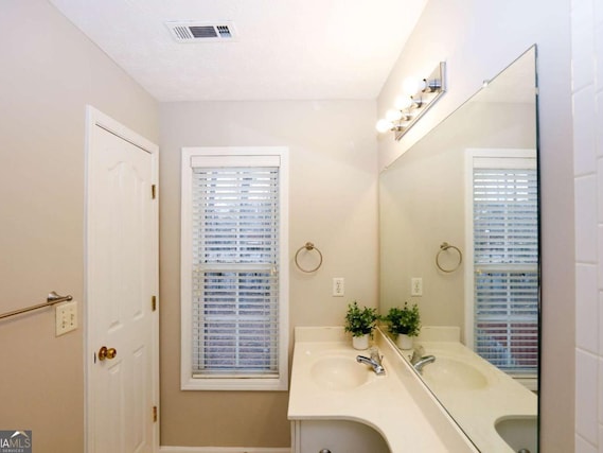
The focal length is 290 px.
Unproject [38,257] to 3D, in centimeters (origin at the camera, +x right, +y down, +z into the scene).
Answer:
(-100, 12, 110)

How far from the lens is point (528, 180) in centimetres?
64

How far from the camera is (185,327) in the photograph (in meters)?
1.97

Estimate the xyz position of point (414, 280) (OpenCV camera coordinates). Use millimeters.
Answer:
(522, 248, 1318)

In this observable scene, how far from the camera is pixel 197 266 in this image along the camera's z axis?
6.56 ft

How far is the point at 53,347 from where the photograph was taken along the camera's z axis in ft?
3.86

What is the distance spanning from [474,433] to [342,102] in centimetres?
188

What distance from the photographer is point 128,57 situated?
153 cm

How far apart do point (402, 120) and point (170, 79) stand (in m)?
1.38

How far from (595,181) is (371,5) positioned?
110 cm

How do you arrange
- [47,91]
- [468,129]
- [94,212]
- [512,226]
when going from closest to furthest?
[512,226], [468,129], [47,91], [94,212]

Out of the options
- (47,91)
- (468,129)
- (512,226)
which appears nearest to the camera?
(512,226)

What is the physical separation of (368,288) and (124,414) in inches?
64.3

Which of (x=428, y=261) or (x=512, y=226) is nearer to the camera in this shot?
(x=512, y=226)

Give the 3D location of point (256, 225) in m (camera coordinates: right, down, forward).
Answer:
(-0.31, -0.01, 1.99)

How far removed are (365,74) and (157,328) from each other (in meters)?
2.09

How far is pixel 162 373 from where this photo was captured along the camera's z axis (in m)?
1.99

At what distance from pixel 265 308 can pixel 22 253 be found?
4.28ft

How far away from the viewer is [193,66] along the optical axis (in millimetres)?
1613

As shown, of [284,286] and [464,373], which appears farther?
[284,286]

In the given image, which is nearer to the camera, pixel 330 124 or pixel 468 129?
pixel 468 129

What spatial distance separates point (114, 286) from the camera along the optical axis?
1.55 m

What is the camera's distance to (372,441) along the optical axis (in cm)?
126
